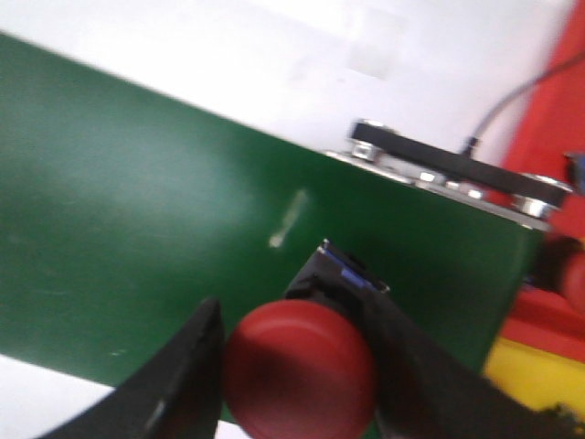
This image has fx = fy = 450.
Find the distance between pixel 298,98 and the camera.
About 0.290 m from the camera.
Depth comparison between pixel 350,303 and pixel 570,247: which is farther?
My answer is pixel 570,247.
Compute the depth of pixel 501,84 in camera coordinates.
Close to 0.296 m.
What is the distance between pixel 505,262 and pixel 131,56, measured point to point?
About 0.248 m, straight-line.
